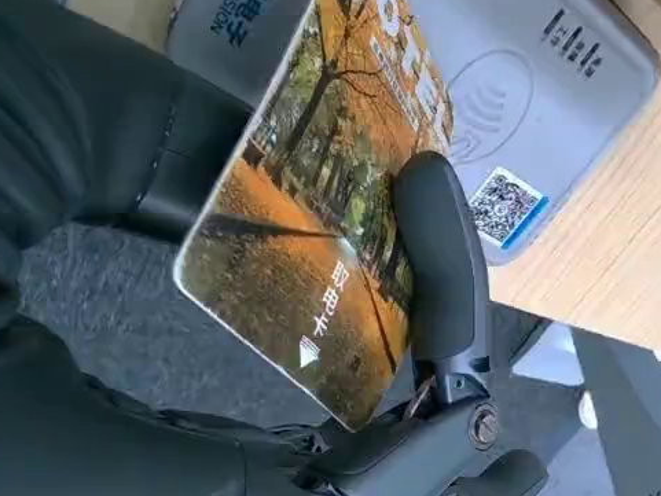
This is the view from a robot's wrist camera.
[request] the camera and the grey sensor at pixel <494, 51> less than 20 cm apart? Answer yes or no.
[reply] yes
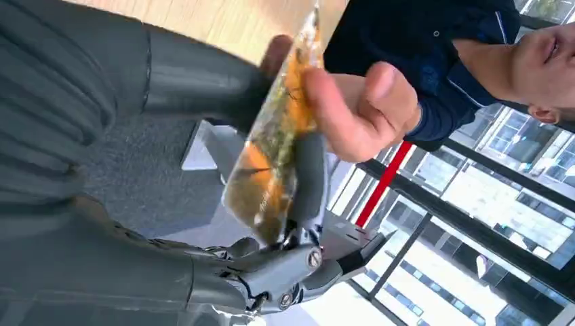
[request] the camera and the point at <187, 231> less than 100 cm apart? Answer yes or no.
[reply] no
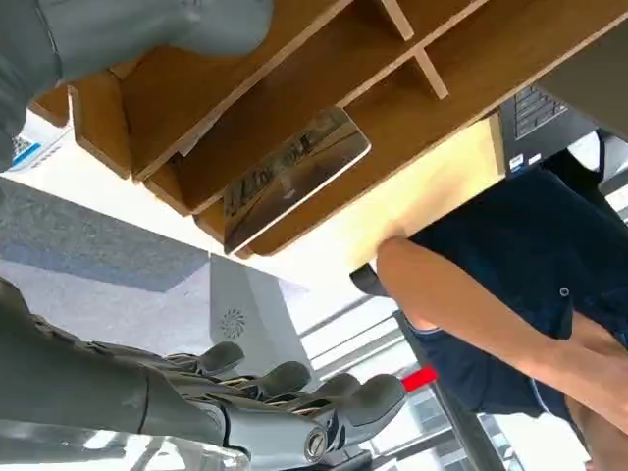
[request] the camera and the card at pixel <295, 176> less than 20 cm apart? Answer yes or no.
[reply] yes
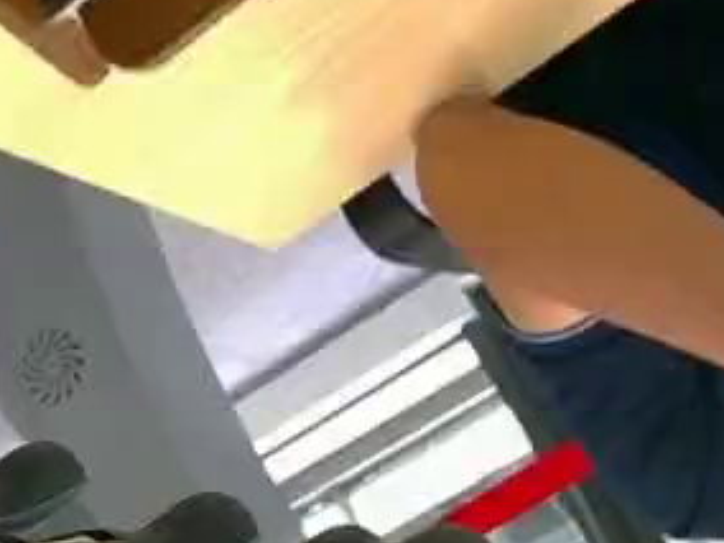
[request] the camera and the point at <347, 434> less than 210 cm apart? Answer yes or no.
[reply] no
